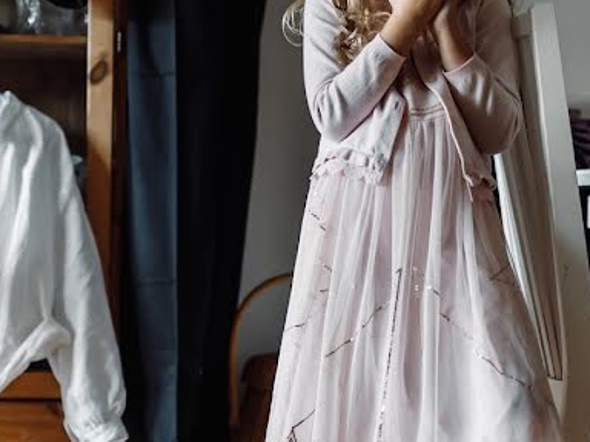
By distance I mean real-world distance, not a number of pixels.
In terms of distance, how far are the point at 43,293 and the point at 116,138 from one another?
35 cm

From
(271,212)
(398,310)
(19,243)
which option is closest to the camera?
(398,310)

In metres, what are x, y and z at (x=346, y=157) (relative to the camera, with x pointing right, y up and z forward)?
(0.07, 0.08, 1.75)

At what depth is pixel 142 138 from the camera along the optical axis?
2.53 metres

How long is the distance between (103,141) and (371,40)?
0.90 m

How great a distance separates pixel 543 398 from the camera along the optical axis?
167 cm

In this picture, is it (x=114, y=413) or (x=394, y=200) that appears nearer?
(x=394, y=200)

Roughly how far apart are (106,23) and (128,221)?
15.0 inches

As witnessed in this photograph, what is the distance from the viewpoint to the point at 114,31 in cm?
253

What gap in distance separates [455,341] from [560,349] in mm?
180

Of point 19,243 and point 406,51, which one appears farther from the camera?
point 19,243

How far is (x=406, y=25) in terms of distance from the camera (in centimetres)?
167

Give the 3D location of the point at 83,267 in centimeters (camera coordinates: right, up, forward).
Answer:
(-38, -9, 241)

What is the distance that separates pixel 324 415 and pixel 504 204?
1.52 ft

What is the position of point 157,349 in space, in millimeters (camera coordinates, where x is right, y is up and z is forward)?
(-260, -243, 2512)

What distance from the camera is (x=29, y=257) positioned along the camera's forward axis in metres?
2.38

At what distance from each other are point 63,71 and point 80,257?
1.27 feet

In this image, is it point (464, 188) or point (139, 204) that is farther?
point (139, 204)

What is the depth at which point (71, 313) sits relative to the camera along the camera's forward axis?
7.88 ft

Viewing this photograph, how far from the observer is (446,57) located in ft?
5.64

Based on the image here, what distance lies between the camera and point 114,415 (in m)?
2.39

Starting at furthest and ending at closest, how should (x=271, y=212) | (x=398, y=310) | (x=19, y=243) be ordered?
(x=271, y=212) > (x=19, y=243) > (x=398, y=310)

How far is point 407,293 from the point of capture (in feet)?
5.51
